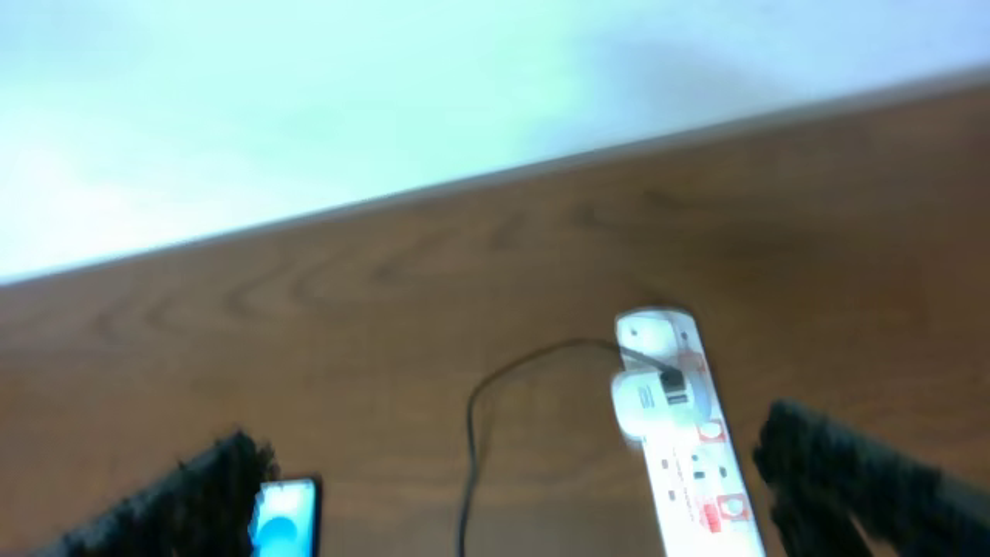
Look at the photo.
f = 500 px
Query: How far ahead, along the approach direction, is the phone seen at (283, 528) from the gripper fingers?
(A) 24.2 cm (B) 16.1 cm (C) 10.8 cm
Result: A
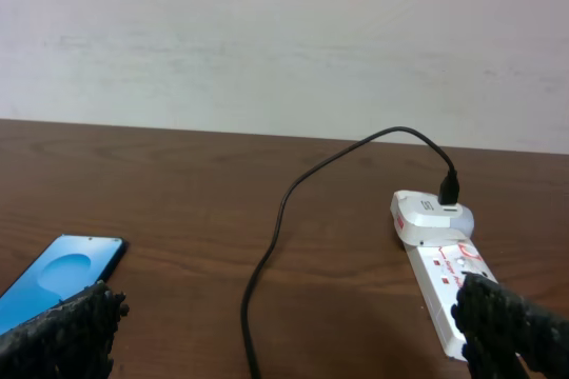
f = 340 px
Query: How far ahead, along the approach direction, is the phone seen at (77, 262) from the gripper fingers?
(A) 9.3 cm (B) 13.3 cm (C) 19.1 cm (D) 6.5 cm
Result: C
